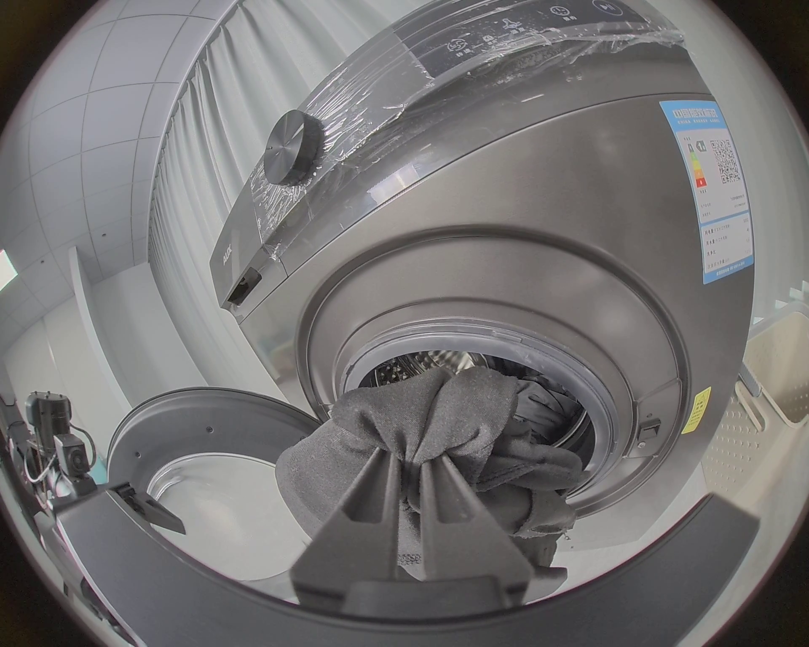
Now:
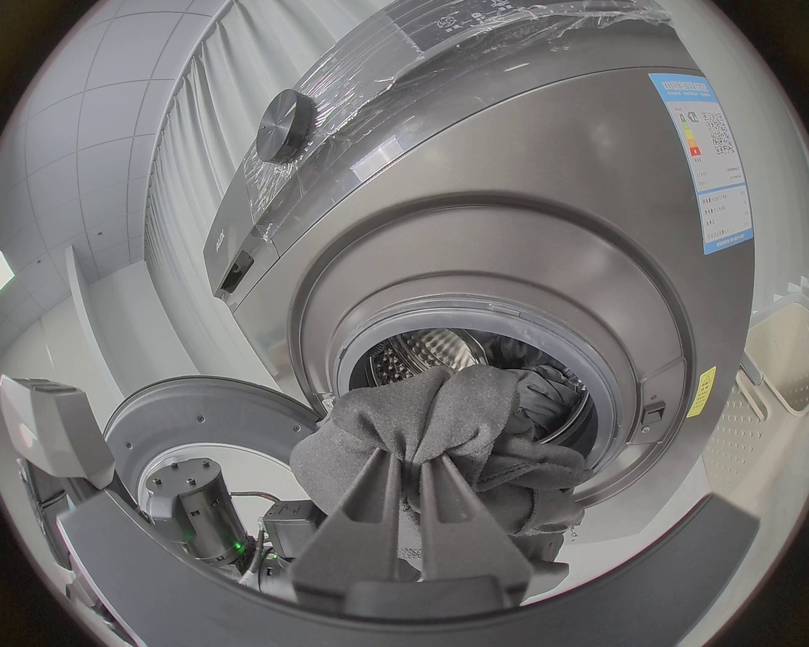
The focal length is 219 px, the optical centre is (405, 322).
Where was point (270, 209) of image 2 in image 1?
[278, 229]
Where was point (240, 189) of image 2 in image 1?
[248, 206]
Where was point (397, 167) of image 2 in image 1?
[407, 196]
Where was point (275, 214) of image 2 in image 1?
[284, 235]
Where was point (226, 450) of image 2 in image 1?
[235, 460]
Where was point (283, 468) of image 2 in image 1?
hidden
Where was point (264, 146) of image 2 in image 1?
[272, 168]
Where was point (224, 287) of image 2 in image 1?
[231, 299]
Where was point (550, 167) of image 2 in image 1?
[557, 201]
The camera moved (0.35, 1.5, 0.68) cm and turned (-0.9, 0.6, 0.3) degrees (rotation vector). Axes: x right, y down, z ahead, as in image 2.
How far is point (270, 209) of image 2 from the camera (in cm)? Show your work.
Same point in image 1: (278, 229)
Lens distortion: too large to triangulate
Depth ≈ 16.1 cm
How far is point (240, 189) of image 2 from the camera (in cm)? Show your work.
Same point in image 1: (248, 206)
Lens distortion: too large to triangulate
Depth ≈ 17.5 cm
